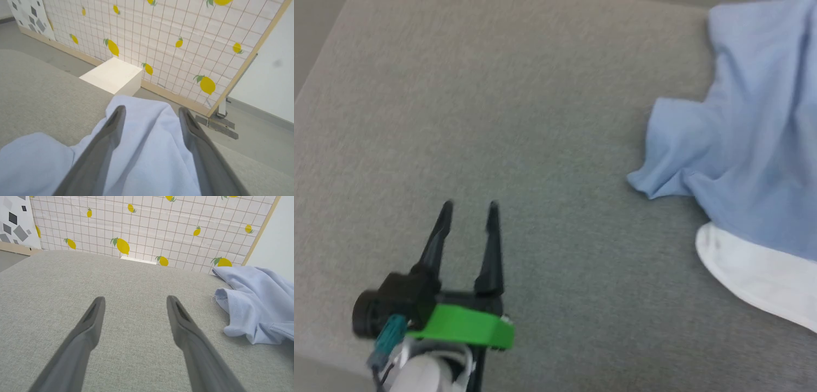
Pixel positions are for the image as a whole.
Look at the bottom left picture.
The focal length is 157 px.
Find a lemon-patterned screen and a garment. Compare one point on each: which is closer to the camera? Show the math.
Lemon-patterned screen: at (150, 218), depth ≈ 82.7 cm
Garment: at (272, 308), depth ≈ 29.8 cm
Compare the depths: 29.8 < 82.7
Answer: garment
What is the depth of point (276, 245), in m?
0.90
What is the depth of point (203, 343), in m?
0.07
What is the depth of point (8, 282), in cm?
31.4
